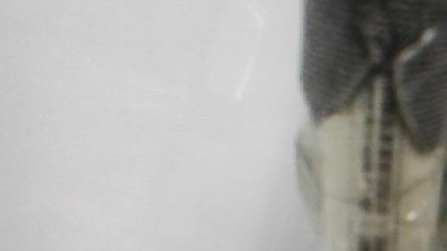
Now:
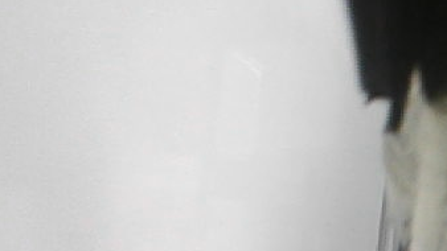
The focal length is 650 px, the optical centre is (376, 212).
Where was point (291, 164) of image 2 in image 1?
hidden
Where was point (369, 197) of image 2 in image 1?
hidden
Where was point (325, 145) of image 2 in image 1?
hidden
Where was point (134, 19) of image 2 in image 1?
out of view
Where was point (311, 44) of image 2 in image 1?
out of view
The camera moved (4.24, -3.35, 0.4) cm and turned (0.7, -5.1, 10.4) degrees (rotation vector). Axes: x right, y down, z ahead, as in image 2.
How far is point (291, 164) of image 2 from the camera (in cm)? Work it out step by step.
Match in image 1: hidden, so can't triangulate
Estimated depth ≈ 35.5 cm
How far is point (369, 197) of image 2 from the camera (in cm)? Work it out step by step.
Match in image 1: hidden, so can't triangulate
Estimated depth ≈ 39.9 cm
